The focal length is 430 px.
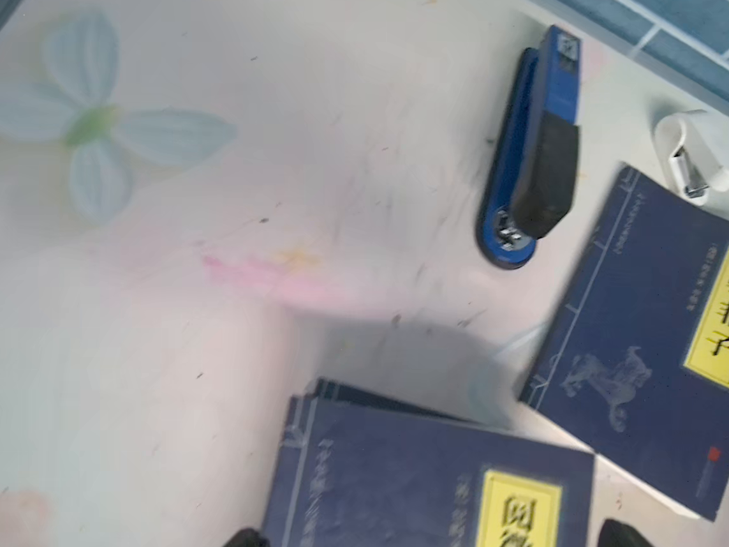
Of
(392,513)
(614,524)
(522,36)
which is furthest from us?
(522,36)

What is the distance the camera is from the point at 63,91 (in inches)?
10.33

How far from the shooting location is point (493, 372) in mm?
249

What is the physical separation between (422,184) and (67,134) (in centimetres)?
19.2

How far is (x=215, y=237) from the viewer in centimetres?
25.1

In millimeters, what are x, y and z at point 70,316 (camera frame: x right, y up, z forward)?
(-139, -20, 234)

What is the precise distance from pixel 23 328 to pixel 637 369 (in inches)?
13.13

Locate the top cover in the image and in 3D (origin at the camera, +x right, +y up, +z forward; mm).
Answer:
(418, 541), at (23, -104, 173)

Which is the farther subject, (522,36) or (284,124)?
(522,36)

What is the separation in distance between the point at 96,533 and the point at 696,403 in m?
0.329

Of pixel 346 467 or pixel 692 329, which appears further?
pixel 692 329

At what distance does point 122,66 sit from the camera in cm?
27.0

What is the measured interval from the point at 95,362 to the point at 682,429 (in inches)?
12.85

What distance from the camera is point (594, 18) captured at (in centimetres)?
34.1

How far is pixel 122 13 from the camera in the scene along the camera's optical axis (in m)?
0.278

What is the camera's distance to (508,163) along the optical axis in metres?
0.270

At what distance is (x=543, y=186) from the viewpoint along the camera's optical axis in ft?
0.704

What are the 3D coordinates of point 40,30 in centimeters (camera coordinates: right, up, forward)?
(-17.1, 12.4, 27.0)
